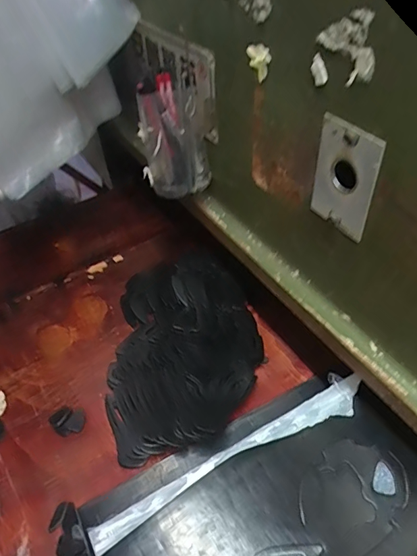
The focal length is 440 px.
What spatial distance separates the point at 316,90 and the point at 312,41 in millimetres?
34

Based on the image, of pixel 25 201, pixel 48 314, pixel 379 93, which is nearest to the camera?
pixel 379 93

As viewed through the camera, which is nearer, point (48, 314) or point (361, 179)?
point (361, 179)

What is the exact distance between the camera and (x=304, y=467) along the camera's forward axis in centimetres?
38.9

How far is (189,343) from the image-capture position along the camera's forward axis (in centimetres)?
51.0

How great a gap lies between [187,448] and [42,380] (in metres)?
0.203

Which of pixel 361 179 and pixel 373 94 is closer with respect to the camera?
pixel 373 94

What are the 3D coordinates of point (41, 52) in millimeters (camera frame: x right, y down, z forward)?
(-192, -258, 501)

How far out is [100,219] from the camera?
0.745 meters

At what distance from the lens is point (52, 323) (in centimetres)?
59.2

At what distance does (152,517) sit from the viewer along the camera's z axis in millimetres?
371

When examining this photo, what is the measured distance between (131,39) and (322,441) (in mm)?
526

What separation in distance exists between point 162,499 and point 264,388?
0.571ft

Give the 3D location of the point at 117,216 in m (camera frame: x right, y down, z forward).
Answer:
(-0.157, -0.105, 0.751)

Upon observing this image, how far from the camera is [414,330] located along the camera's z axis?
13.92 inches

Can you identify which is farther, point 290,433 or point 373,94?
point 290,433

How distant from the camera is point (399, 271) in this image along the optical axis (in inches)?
13.23

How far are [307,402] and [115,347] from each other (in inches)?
9.87

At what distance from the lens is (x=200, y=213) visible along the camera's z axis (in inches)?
22.81

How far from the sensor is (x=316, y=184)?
1.253 ft

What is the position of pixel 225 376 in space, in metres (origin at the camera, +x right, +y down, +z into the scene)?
(0.018, 0.109, 0.484)

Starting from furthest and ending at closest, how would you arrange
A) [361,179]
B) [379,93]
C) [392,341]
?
[392,341] → [361,179] → [379,93]

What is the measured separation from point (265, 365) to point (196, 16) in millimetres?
386
